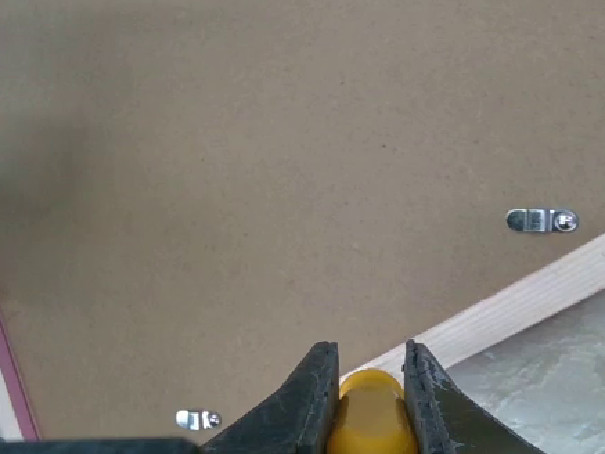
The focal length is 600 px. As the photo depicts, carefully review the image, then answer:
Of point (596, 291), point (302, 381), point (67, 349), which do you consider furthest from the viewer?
point (67, 349)

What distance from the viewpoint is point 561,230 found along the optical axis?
198 millimetres

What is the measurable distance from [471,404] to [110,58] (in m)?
0.280

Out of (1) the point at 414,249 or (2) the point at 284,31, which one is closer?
(1) the point at 414,249

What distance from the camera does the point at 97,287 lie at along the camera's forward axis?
320 millimetres

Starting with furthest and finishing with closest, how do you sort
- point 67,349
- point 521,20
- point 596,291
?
point 67,349 > point 521,20 > point 596,291

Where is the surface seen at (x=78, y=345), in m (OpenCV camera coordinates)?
(-0.115, 0.062, 0.328)

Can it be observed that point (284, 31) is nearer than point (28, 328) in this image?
Yes

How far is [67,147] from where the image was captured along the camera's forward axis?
336 millimetres

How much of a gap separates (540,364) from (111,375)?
0.212 metres

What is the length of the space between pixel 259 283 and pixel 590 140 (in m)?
0.145

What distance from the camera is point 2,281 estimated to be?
14.33 inches

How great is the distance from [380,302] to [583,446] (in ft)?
0.296

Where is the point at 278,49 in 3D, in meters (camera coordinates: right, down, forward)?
(-0.009, -0.076, 0.264)

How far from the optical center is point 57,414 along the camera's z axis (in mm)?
336

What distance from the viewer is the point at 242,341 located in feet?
0.885

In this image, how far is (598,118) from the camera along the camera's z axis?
0.645 ft

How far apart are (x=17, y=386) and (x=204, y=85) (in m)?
0.205

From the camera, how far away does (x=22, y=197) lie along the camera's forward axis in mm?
355

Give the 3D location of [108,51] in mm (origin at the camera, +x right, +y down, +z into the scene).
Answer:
(-96, -88, 321)

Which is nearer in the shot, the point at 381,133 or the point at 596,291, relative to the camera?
the point at 596,291

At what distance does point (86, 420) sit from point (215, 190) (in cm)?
14.4

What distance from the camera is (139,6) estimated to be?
12.24 inches
